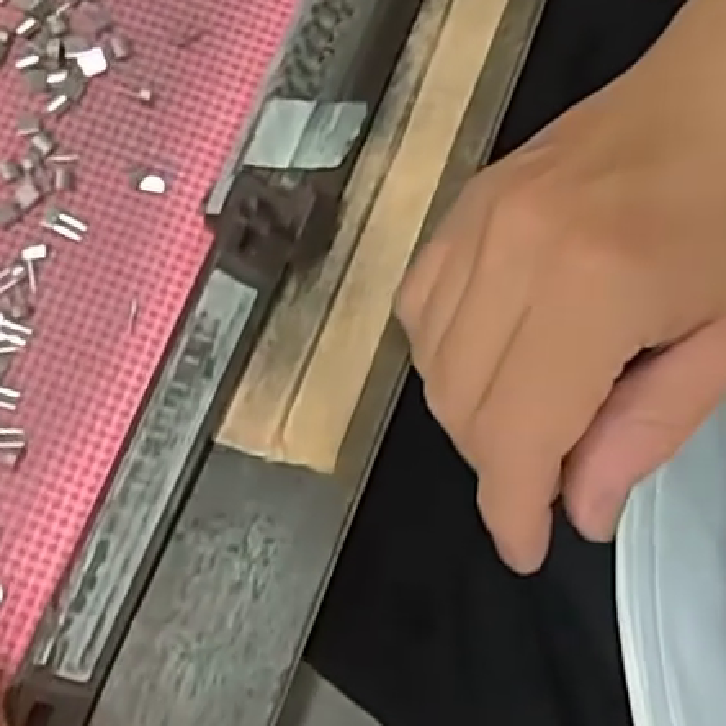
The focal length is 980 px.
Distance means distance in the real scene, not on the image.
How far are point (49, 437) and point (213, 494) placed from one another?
0.048 metres

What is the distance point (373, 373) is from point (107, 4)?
139mm

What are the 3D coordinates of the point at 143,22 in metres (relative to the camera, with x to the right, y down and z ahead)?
(-0.067, -0.104, 0.289)

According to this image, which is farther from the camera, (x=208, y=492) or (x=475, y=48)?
(x=475, y=48)

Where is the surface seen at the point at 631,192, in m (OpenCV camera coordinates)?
(0.057, -0.037, 0.210)

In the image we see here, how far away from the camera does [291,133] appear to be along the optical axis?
0.277 meters

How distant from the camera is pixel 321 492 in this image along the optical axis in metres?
0.282

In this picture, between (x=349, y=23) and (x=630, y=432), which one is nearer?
(x=630, y=432)

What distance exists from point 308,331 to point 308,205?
1.48 inches

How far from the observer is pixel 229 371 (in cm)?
27.0

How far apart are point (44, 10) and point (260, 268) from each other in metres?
0.108

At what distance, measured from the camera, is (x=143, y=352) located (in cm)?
27.2

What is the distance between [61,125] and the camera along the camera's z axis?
11.04 inches

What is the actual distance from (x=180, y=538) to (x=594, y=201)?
147 millimetres

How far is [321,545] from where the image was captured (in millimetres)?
280

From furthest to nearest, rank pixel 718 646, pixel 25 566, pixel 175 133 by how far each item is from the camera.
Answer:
pixel 718 646, pixel 175 133, pixel 25 566

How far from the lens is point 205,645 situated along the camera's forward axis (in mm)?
270

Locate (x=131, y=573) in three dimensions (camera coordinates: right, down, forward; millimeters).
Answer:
(-61, 55, 260)

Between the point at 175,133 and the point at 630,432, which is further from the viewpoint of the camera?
the point at 175,133

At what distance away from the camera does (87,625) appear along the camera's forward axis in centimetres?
25.4

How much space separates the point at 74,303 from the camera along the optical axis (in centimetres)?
27.2

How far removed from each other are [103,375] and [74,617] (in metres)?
0.064

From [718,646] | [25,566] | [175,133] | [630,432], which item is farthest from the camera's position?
[718,646]
